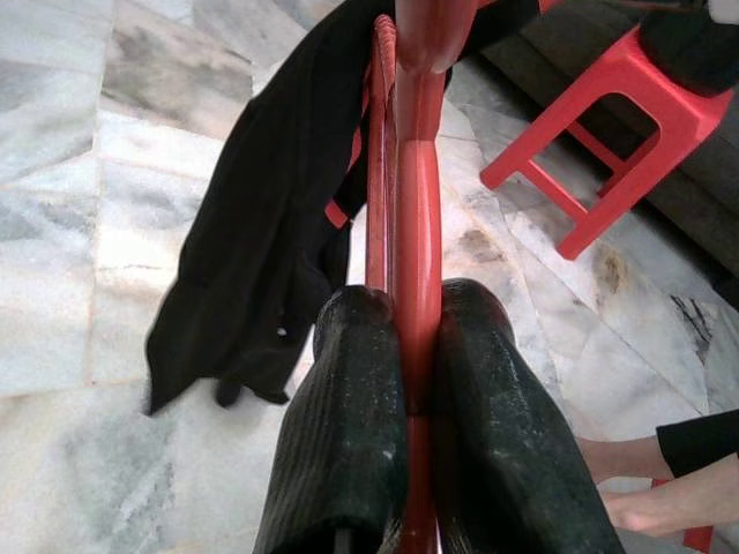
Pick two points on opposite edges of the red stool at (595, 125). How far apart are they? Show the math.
Physical size ≈ 29.4 cm
Edges: (563, 92), (653, 185)
Apparent size = √((653 - 563)² + (185 - 92)²) = 129 px
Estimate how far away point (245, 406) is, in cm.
76.5
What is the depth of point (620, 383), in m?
1.111
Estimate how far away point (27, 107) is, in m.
0.871
